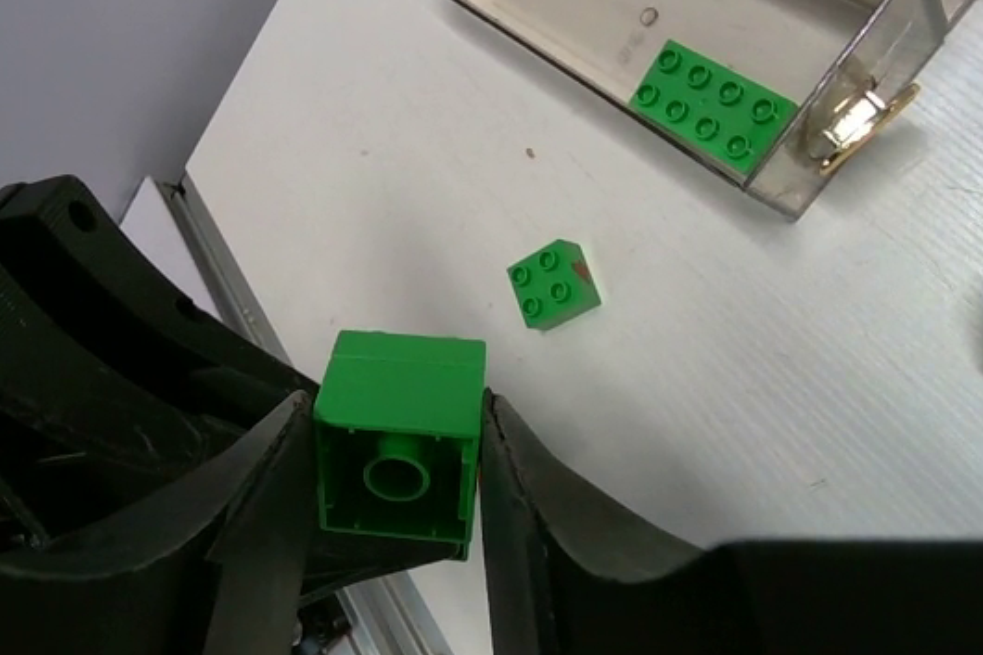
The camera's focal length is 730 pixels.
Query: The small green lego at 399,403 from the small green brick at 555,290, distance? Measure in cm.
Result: Straight line: 21 centimetres.
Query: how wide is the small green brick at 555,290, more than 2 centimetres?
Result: Yes.
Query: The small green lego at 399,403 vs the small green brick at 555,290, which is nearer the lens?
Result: The small green lego, by the look of it.
